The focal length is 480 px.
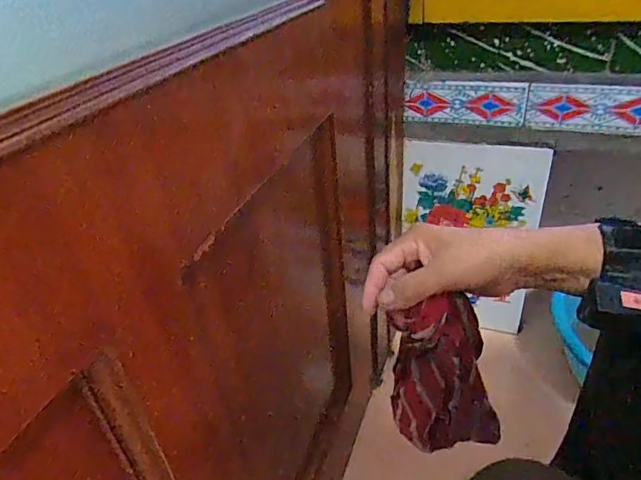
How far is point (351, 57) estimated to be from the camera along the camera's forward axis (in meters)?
0.677

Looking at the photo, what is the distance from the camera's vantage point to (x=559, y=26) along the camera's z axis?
0.656 metres

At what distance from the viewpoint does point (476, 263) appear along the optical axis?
14.17 inches

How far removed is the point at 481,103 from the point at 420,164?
13.9 centimetres

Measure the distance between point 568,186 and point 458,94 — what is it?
227 mm

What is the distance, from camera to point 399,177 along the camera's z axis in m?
0.838

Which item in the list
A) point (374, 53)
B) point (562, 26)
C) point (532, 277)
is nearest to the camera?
point (532, 277)

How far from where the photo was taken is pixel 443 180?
82.6cm

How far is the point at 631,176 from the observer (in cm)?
73.8

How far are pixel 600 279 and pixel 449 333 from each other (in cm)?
11.4

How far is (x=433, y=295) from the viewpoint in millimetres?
363

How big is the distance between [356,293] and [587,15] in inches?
23.80

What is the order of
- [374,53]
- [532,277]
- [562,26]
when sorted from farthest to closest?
[374,53] > [562,26] > [532,277]

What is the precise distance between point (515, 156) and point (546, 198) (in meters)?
0.089

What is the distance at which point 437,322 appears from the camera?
1.201 feet

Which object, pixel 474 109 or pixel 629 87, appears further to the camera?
pixel 474 109

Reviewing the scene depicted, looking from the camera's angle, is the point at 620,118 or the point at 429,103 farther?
the point at 429,103

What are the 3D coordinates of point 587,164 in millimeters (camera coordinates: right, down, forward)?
(401, -114, 721)

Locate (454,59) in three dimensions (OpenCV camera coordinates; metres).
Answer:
(0.206, -0.277, 0.733)

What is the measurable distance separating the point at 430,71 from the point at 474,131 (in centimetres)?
11.8

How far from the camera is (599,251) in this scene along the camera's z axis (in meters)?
0.352

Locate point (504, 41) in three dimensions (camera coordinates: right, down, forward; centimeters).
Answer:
(26.4, -28.5, 68.8)
